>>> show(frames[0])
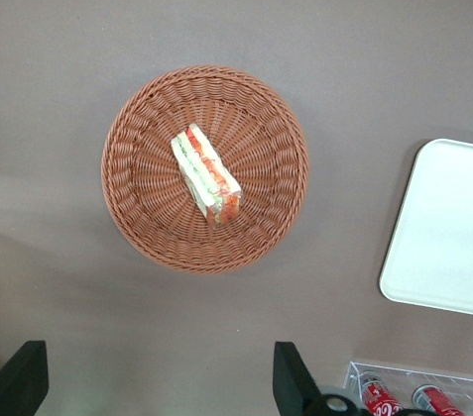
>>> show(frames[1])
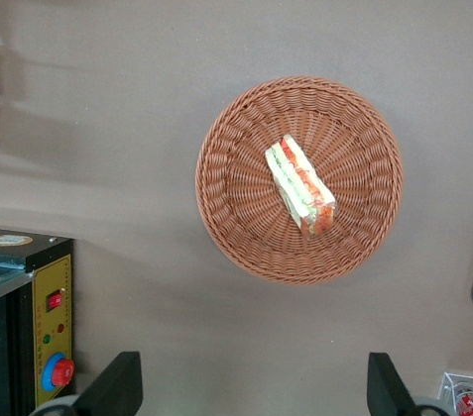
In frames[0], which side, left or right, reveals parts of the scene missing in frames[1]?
right

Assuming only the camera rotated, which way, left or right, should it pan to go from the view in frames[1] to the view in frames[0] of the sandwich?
right

